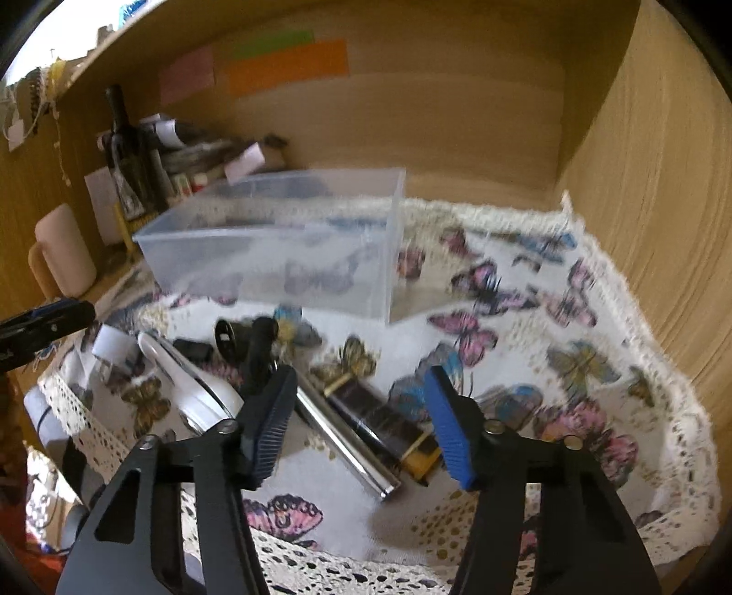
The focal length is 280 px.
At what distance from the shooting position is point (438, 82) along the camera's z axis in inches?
11.50

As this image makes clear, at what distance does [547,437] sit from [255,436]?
0.515 ft

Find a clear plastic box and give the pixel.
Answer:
[274, 247]

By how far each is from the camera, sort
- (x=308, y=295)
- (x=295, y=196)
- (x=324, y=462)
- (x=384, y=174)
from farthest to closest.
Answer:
(x=295, y=196), (x=384, y=174), (x=308, y=295), (x=324, y=462)

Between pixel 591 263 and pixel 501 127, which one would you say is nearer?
pixel 591 263

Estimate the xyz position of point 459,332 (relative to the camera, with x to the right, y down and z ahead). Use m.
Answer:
(0.076, 0.021, 0.204)

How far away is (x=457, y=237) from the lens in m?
0.31

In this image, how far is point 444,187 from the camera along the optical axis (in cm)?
39.6

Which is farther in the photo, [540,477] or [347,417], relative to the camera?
[347,417]

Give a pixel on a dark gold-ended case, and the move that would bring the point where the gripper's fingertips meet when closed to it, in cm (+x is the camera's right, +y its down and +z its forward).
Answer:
(389,423), offset (1.6, 2.8, 1.4)

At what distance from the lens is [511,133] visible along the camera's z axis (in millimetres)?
310

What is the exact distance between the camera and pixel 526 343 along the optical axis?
7.29 inches

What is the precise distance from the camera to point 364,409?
0.15 meters

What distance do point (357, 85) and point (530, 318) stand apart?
377 millimetres

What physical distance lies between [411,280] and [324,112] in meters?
0.30

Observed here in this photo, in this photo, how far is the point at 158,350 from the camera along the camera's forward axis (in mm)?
163

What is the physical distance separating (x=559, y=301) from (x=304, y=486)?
0.26 metres

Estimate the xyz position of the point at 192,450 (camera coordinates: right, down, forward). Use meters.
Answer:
(-0.049, 0.043, 0.065)

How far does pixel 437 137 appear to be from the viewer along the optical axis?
0.35 meters

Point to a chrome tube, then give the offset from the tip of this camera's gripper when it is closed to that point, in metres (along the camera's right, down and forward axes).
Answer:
[347, 441], offset (-0.007, 0.035, 0.005)
